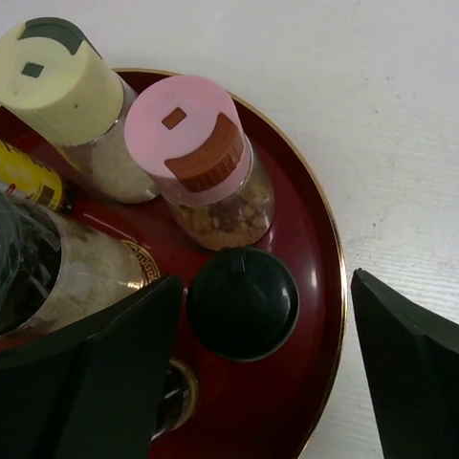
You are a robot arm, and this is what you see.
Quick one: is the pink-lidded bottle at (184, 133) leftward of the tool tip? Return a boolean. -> true
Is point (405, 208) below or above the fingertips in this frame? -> above
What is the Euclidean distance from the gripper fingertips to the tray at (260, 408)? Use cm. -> about 11.0 centimeters
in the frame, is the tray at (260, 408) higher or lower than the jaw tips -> lower
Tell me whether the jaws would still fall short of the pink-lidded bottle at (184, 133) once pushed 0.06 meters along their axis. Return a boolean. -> false
